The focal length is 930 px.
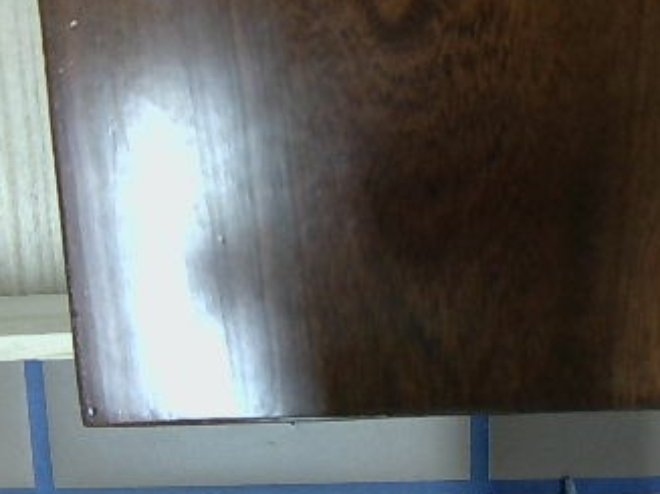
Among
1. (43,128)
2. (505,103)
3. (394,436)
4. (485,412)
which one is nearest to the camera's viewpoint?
(505,103)

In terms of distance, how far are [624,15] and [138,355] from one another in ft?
0.58

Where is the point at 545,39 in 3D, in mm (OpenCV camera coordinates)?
(62, -59, 261)

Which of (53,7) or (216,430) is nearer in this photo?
(53,7)

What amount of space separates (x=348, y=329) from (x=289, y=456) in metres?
0.26

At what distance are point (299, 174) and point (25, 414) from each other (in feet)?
1.06

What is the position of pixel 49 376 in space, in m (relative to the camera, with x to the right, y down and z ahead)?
(-0.153, 0.070, 0.526)

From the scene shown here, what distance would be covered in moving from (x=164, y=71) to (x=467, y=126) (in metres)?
0.09

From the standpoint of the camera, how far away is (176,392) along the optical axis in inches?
11.48

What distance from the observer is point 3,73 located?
14.59 inches

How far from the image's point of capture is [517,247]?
0.28 metres

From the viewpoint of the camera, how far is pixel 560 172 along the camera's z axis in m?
0.27

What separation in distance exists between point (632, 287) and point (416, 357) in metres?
0.07

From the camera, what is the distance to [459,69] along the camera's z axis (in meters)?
0.26

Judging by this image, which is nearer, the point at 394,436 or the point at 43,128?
the point at 43,128

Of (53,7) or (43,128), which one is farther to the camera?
(43,128)

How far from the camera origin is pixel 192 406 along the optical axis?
0.959 ft

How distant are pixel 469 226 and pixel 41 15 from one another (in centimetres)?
13.8

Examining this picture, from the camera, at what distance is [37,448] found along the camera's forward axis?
53.6 centimetres

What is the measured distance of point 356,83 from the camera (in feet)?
0.88

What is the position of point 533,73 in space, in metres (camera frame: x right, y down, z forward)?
(0.058, -0.050, 0.263)

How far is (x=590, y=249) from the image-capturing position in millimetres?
273

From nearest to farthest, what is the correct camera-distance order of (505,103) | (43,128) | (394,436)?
(505,103)
(43,128)
(394,436)
